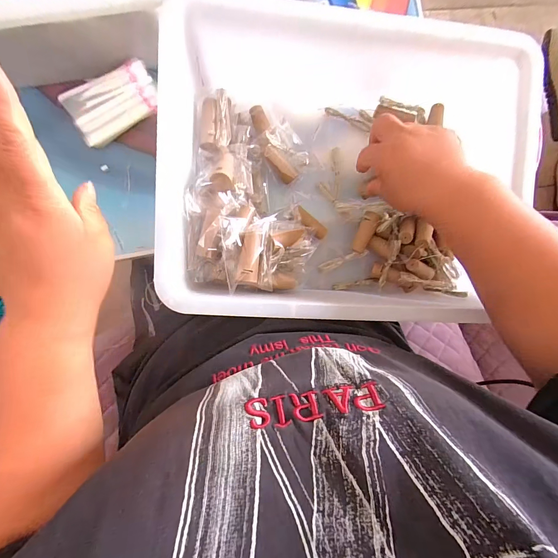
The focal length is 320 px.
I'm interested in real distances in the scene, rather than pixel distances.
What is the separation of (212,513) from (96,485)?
0.235 feet

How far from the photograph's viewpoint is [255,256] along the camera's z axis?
0.314 meters

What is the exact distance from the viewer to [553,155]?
102.6 centimetres

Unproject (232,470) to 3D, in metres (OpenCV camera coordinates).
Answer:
(-0.026, 0.107, 0.172)

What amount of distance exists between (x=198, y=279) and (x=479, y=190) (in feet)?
0.908

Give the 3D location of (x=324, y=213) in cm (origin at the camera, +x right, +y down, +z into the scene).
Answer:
(5.9, -8.4, 42.0)

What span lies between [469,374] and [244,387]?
45.5 centimetres

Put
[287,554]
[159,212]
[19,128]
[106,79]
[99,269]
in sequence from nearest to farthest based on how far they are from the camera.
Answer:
[287,554], [19,128], [99,269], [159,212], [106,79]

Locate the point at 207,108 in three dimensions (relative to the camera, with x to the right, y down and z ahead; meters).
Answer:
(-0.077, -0.182, 0.347)

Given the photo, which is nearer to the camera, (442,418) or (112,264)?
(442,418)

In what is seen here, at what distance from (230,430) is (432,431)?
11.7cm

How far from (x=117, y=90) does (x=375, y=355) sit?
0.411 meters

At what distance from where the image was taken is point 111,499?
16.3 centimetres

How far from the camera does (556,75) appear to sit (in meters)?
0.735

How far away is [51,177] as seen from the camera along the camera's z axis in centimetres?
19.7

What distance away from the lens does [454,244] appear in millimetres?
307

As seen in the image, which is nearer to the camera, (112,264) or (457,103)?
(112,264)

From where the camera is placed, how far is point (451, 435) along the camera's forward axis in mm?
178

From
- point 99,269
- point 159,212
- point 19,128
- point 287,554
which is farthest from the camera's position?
point 159,212

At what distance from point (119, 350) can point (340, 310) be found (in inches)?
13.82

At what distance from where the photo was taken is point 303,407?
198mm

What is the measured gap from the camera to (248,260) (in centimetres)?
31.1

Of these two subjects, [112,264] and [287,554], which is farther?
[112,264]
